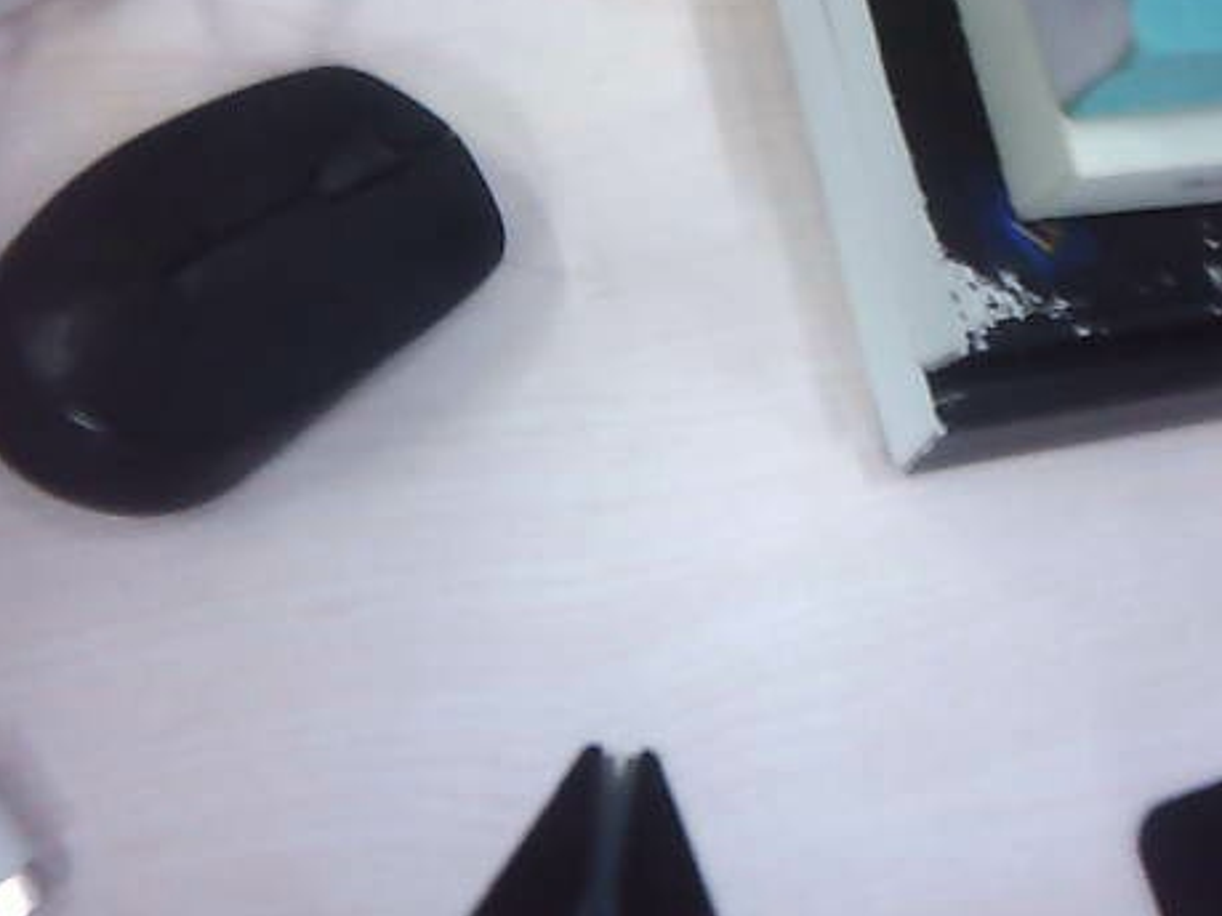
[request] Give the true size of the black mouse along its longest axis.
(a) 32 millimeters
(b) 46 millimeters
(c) 67 millimeters
(d) 96 millimeters
[reply] (d)
[request] How about the black mouse, does it exceed 100 millimeters across?
(a) No
(b) Yes
[reply] (a)
[request] What depth does the camera see the black mouse at?
(a) 212 millimeters
(b) 401 millimeters
[reply] (a)
